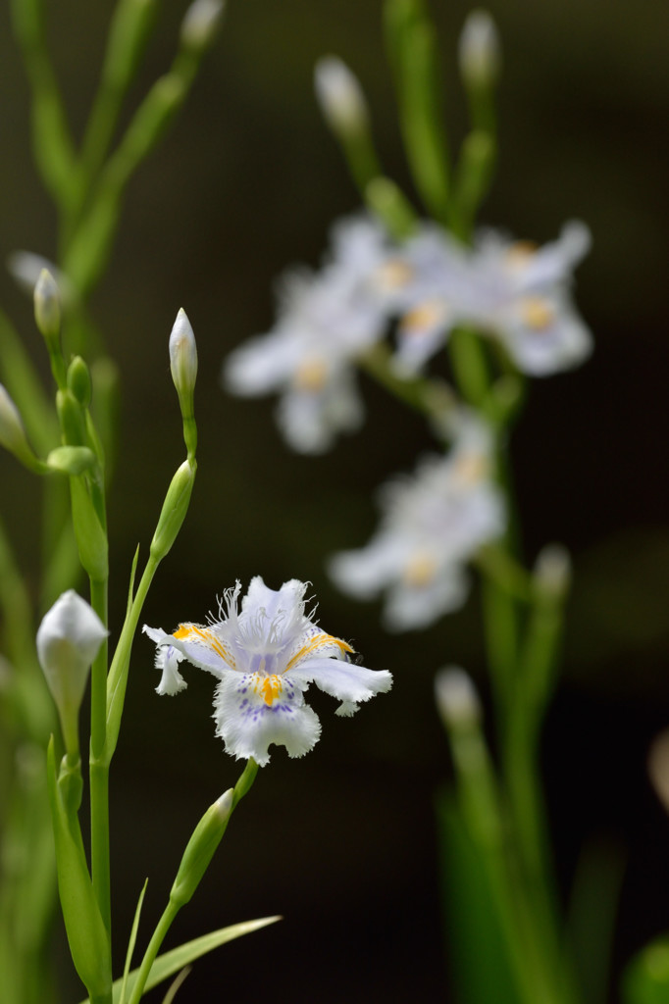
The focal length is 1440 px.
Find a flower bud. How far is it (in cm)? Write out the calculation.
Pixel: (70, 656)
Edges: (68, 750), (72, 589)
Size in pixels = sqrt((72 - 68)^2 + (750 - 589)^2) = 161 px
True size ≈ 2.9 cm
Depth = focal length * true size / size in pixels = 1440 * 2.9 / 161 = 25.9 cm
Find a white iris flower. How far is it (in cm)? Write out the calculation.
Pixel: (266, 670)
Edges: (143, 629), (386, 690)
Size in pixels = sqrt((386 - 143)^2 + (690 - 629)^2) = 251 px
True size ≈ 5.1 cm
Depth = focal length * true size / size in pixels = 1440 * 5.1 / 251 = 29.3 cm
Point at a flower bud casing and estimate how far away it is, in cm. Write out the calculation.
Pixel: (202, 848)
Edges: (175, 903), (231, 788)
Size in pixels = sqrt((231 - 175)^2 + (903 - 788)^2) = 128 px
True size ≈ 2.6 cm
Depth = focal length * true size / size in pixels = 1440 * 2.6 / 128 = 29.2 cm
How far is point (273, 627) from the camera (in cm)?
31.0
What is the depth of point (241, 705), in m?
0.290
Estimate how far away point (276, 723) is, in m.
0.287
